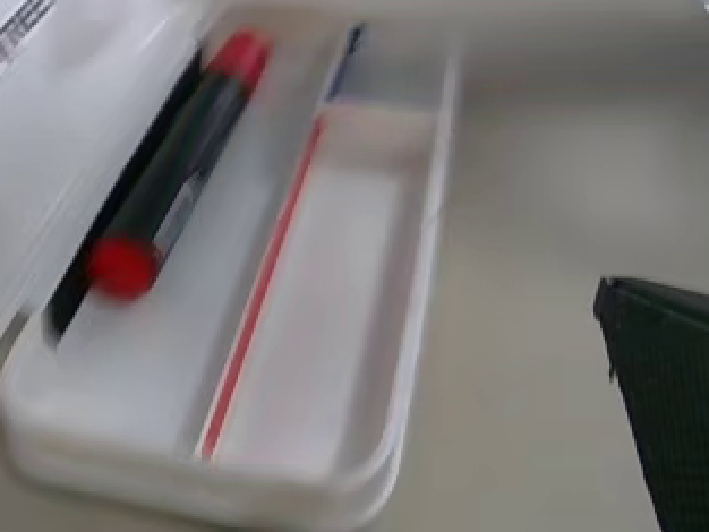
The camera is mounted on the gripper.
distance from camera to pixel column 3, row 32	9 inches
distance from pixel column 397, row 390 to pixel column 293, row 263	2 inches
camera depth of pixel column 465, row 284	10 inches
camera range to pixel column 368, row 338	9 inches
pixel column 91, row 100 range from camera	10 inches
